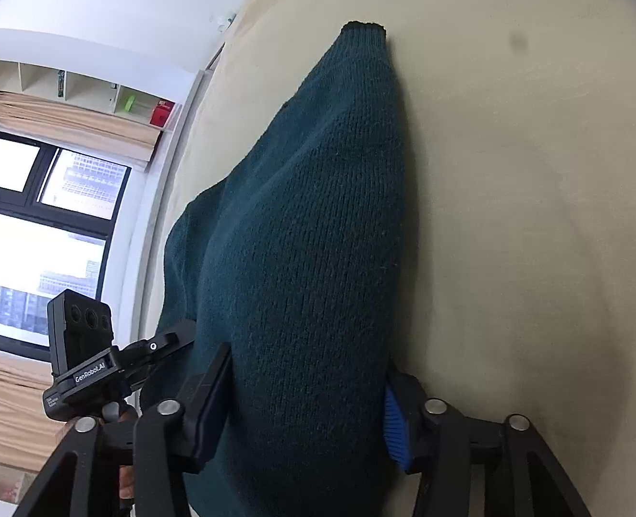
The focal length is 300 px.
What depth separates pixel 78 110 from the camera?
1.64 metres

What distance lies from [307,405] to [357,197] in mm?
70

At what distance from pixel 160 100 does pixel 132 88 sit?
0.32 meters

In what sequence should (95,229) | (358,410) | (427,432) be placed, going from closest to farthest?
(427,432) < (358,410) < (95,229)

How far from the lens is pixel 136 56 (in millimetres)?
1372

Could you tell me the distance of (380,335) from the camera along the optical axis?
0.296ft

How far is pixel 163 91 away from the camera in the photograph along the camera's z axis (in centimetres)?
179.5

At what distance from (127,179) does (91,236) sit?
636mm

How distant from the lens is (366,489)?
82mm

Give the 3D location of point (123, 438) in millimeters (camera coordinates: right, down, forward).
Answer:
(-49, 46, 52)

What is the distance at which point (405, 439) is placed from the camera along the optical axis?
0.208 feet

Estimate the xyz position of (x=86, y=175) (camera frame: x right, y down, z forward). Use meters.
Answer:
(-2.113, -0.807, 2.025)

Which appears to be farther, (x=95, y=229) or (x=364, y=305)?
(x=95, y=229)

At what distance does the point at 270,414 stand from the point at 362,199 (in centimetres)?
7.8

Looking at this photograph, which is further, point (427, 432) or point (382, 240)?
point (382, 240)

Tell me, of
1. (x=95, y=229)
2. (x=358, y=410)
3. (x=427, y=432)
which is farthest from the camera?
(x=95, y=229)

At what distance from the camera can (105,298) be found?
6.807 ft

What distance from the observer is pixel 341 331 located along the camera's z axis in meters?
0.09

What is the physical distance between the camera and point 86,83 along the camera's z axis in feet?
5.12

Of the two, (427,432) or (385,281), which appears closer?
(427,432)

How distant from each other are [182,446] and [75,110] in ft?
9.38

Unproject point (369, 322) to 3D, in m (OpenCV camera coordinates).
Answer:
(0.016, 0.020, 0.090)
